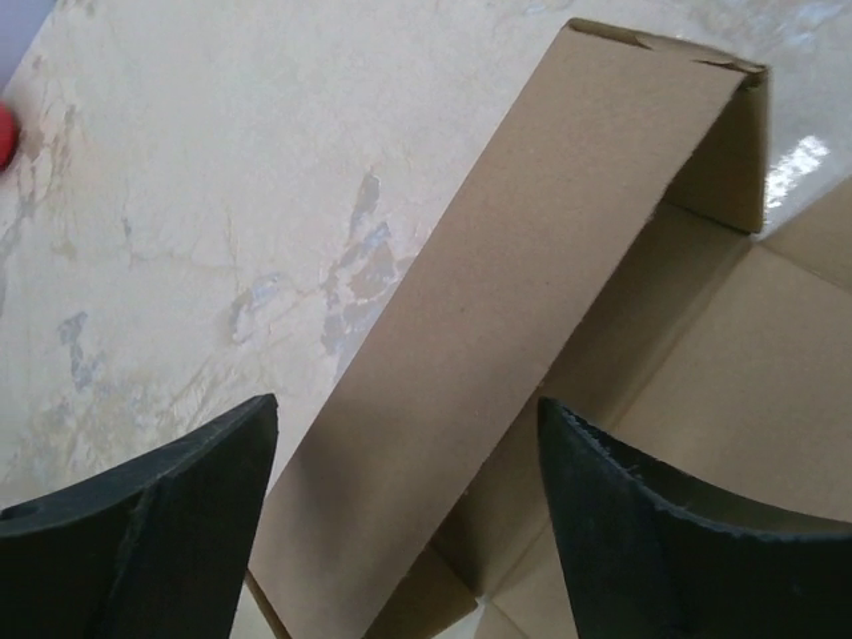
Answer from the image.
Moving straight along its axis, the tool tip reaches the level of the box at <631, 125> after 2.8cm.
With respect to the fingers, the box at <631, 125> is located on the right.
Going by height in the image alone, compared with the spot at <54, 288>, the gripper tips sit lower.
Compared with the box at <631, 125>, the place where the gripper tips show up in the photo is lower.
